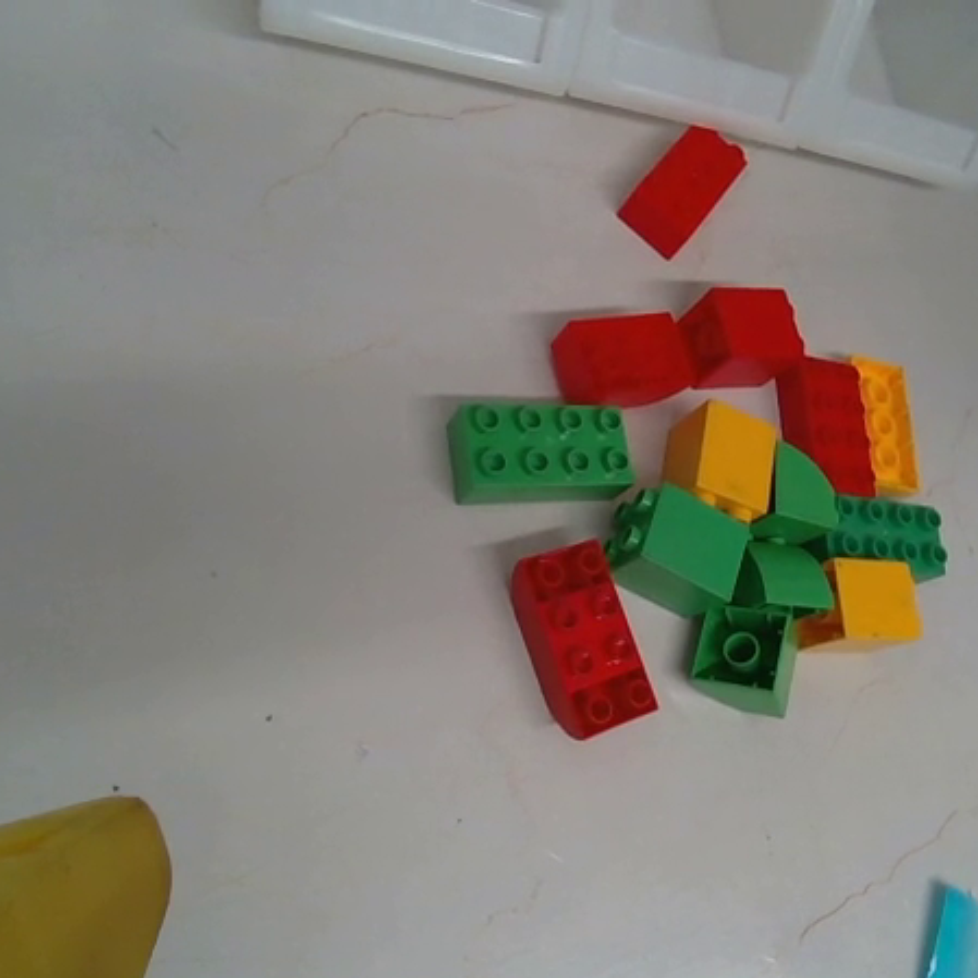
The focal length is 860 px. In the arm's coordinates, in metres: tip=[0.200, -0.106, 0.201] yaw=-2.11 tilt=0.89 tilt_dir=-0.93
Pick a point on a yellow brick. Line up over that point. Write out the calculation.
Yellow brick: at (717, 458)
Spot straight below the gripper: (323, 840)
Error right in the image ≈ 0.126 m
Error up in the image ≈ 0.132 m
Image right, in the arm's axes = (cos(yaw), sin(yaw)) = (cos(-2.11), sin(-2.11)) = (-0.513, -0.858)
Image up, in the arm's axes = (-sin(yaw), cos(yaw)) = (0.858, -0.513)
Move = error right · image right + error up · image up = 0.126 · (-0.513, -0.858) + 0.132 · (0.858, -0.513) = (0.049, -0.176) m
Goal = tip + move = (0.200, -0.106) + (0.049, -0.176) = (0.249, -0.282) m
Length of the move = √(0.049² + (-0.176)²) = 0.183 m
Lined up already (within 0.02 m)? 0.183 ≥ 0.02, so no
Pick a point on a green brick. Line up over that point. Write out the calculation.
Green brick: at (515, 451)
Spot straight below the gripper: (323, 840)
Error right in the image ≈ 0.049 m
Error up in the image ≈ 0.126 m
Image right, in the arm's axes = (cos(yaw), sin(yaw)) = (cos(-2.11), sin(-2.11)) = (-0.513, -0.858)
Image up, in the arm's axes = (-sin(yaw), cos(yaw)) = (0.858, -0.513)
Move = error right · image right + error up · image up = 0.049 · (-0.513, -0.858) + 0.126 · (0.858, -0.513) = (0.083, -0.107) m
Goal = tip + move = (0.200, -0.106) + (0.083, -0.107) = (0.283, -0.213) m
Length of the move = √(0.083² + (-0.107)²) = 0.135 m
Lined up already (within 0.02 m)? 0.135 ≥ 0.02, so no
